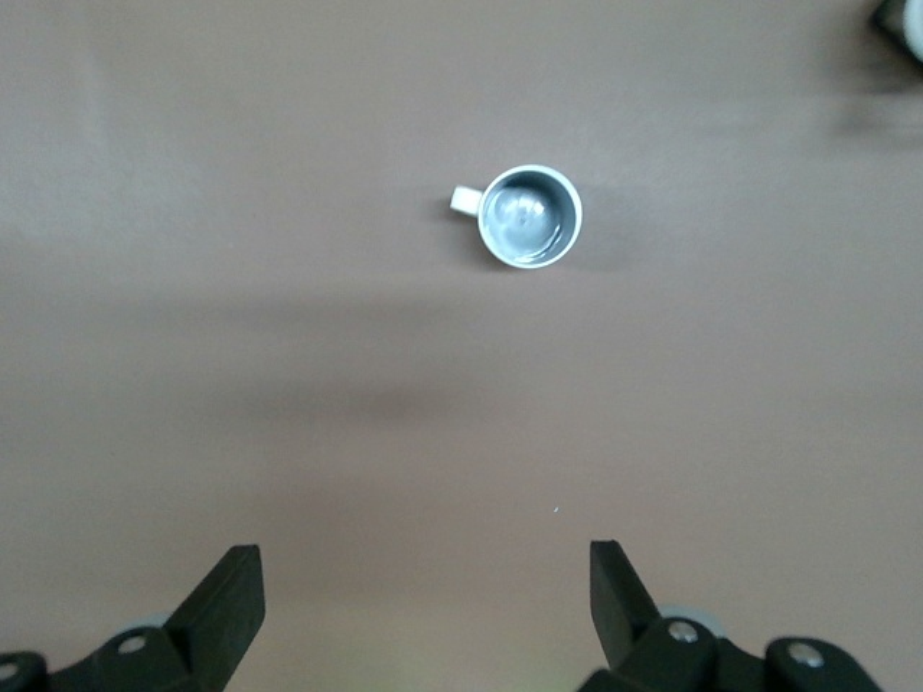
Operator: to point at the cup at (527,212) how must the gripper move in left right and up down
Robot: 2.9 inches right; 5.7 inches up
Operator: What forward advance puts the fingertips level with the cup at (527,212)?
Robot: 15.2 inches
